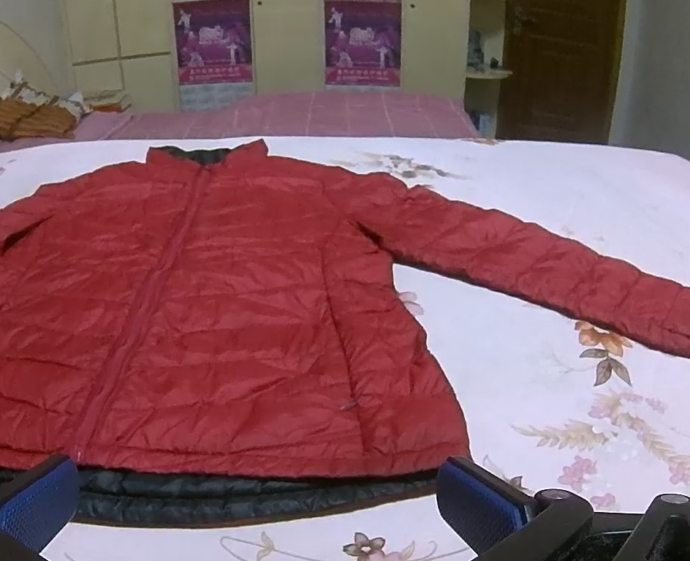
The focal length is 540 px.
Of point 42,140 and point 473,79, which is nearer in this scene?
point 42,140

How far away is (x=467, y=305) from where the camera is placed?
50.6cm

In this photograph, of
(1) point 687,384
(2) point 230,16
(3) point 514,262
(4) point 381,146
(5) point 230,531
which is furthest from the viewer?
(2) point 230,16

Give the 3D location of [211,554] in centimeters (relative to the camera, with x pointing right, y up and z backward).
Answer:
(-7.2, -15.4, -27.5)

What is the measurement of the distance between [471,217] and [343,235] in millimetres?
158

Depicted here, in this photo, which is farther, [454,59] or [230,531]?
[454,59]

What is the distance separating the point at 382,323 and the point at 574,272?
9.29 inches

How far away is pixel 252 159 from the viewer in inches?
29.28

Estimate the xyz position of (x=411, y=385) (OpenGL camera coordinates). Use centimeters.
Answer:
(5.0, -7.6, -39.5)

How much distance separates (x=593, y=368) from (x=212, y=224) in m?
0.422

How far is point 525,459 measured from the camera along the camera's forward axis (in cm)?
35.1

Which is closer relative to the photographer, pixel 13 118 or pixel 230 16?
pixel 13 118

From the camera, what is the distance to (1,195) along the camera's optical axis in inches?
26.22

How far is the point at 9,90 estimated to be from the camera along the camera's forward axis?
1.691 metres

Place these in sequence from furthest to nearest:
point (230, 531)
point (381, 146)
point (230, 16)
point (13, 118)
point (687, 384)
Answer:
point (230, 16) → point (13, 118) → point (381, 146) → point (687, 384) → point (230, 531)

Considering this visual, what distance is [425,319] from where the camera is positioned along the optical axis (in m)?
0.486

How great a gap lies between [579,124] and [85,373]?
10.526ft

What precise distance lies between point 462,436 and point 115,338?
282 mm

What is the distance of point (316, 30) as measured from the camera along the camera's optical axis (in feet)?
7.566

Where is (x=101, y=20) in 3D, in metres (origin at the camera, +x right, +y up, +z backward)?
(-1.074, 1.238, -2.168)

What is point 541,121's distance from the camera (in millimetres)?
2949

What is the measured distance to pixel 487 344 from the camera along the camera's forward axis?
18.06 inches

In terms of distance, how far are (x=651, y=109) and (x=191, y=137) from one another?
2.457 m
